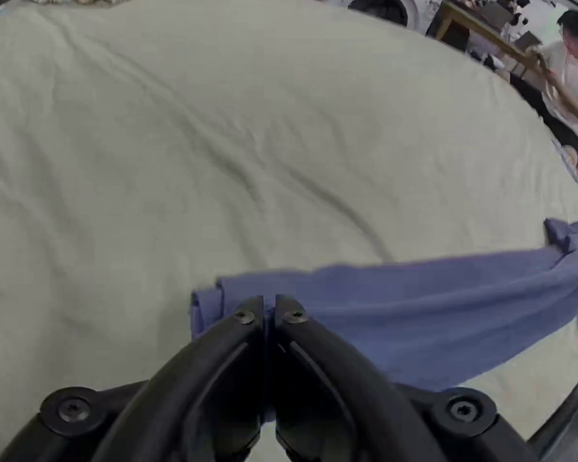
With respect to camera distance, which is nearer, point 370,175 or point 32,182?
point 32,182

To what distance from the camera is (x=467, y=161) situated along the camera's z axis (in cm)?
35.1

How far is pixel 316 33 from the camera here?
1.474ft

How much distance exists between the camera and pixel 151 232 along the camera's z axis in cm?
17.3

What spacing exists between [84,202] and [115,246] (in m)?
0.046

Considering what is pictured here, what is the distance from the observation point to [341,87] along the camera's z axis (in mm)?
345

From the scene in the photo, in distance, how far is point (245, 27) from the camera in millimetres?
380

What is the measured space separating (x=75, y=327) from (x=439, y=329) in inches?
9.71

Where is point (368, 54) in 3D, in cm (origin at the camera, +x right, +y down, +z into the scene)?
(17.2, -35.0, 46.2)

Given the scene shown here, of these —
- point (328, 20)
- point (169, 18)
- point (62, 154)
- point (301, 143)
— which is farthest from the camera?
point (328, 20)

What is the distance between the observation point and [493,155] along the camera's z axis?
39.7cm

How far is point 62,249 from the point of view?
0.143 m

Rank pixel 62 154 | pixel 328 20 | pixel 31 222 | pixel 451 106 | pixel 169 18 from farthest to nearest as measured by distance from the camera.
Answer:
1. pixel 328 20
2. pixel 451 106
3. pixel 169 18
4. pixel 62 154
5. pixel 31 222

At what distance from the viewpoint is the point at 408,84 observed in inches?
16.98

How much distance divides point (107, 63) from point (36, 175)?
18.2 cm

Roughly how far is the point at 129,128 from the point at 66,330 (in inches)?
6.97

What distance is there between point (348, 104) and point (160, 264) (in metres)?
0.296

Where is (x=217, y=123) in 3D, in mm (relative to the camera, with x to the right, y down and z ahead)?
(-68, -101, 240)

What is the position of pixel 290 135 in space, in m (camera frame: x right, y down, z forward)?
(0.002, -0.095, 0.261)

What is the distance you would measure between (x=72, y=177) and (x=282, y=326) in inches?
7.69

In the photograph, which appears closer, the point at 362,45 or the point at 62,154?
the point at 62,154

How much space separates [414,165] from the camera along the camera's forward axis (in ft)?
0.987

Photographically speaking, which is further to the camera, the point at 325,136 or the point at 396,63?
the point at 396,63
